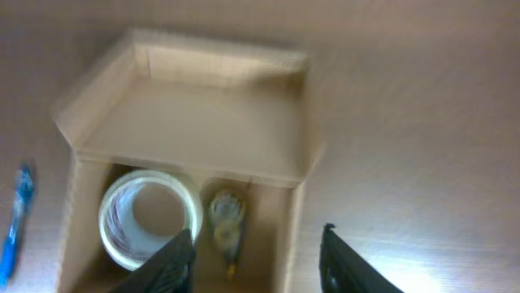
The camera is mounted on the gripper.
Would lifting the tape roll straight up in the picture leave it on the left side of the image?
yes
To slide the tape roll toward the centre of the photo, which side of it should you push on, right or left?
left
